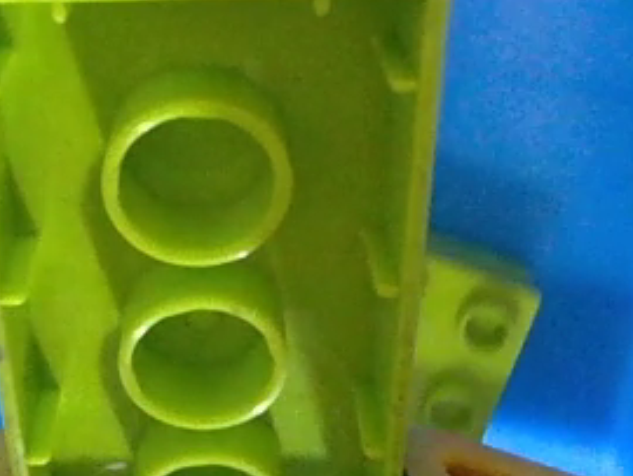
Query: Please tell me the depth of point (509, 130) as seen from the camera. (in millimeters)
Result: 173 millimeters
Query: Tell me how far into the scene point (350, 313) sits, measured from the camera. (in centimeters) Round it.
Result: 8 centimeters
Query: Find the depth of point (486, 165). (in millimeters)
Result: 175 millimeters
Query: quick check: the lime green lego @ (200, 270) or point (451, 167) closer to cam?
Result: The lime green lego @ (200, 270)
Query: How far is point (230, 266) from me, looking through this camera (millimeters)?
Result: 74 millimeters
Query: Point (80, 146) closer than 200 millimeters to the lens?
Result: Yes
